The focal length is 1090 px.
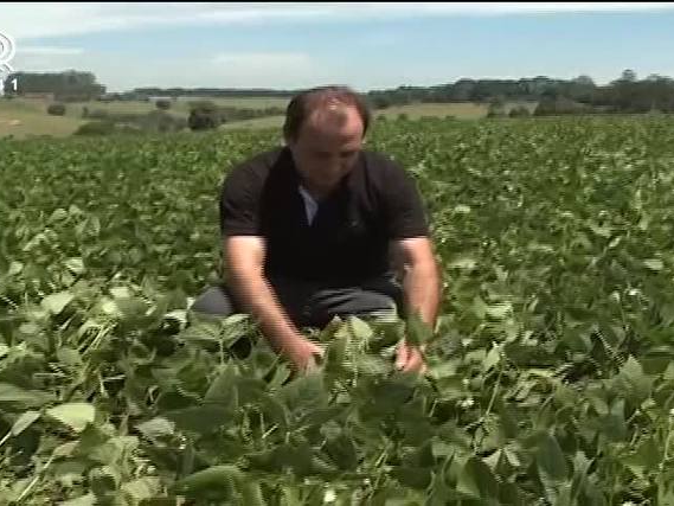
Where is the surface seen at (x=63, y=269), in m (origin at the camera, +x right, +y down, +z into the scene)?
(-1.19, 0.07, 4.74)

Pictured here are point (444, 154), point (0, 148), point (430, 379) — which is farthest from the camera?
point (0, 148)

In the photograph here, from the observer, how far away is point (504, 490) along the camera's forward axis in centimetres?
228

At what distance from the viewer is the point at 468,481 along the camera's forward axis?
2.24 metres

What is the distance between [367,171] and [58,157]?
15313mm

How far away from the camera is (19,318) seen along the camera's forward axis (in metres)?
3.56

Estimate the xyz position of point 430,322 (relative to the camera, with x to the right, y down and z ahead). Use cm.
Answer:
(30, 23, 351)

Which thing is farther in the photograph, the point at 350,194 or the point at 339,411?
the point at 350,194

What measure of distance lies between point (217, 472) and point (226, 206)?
5.29 feet

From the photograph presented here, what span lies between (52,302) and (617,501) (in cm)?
209

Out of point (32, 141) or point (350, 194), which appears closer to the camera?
point (350, 194)

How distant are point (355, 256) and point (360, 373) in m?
0.91

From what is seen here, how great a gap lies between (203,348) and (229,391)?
2.60ft

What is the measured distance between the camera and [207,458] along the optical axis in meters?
2.45

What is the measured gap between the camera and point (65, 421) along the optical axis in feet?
8.94

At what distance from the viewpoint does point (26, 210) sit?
27.2ft

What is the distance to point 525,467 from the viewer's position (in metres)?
2.48

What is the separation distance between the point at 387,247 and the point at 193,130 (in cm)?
3553

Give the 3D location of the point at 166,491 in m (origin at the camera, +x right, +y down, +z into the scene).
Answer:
(-0.41, 0.57, 2.60)

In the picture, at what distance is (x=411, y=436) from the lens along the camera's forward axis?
265 centimetres

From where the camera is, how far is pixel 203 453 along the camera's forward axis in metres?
2.45

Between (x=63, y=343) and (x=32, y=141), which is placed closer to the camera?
(x=63, y=343)

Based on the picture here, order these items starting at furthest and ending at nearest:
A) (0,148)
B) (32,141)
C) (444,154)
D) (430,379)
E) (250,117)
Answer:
(250,117), (32,141), (0,148), (444,154), (430,379)
